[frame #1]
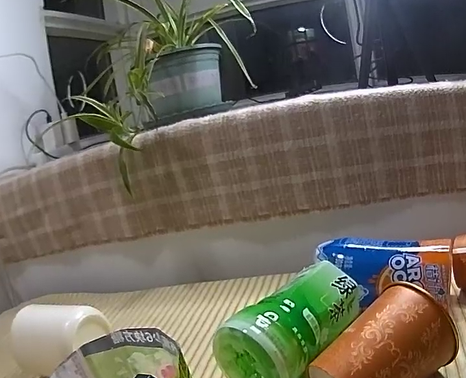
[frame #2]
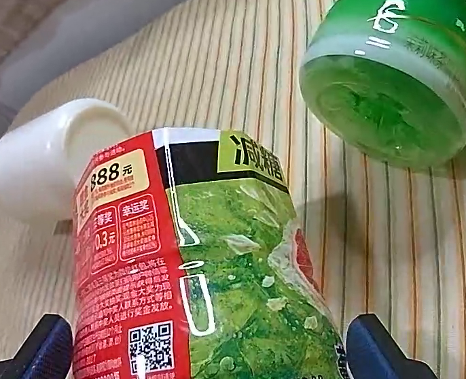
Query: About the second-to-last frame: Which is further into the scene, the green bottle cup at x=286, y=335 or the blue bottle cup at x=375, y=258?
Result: the blue bottle cup
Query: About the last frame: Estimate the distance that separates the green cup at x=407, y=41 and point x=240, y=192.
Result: 0.066 m
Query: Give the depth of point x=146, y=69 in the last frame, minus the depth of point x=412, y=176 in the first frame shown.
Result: -0.111 m
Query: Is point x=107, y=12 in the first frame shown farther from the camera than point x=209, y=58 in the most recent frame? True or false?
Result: true
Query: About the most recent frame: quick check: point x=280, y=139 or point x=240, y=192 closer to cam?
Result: point x=240, y=192
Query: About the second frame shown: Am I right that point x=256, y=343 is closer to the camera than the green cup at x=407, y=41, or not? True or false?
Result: true
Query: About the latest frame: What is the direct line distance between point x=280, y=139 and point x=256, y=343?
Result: 0.132 m
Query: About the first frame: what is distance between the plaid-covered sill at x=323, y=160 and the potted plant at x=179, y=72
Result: 0.279 m
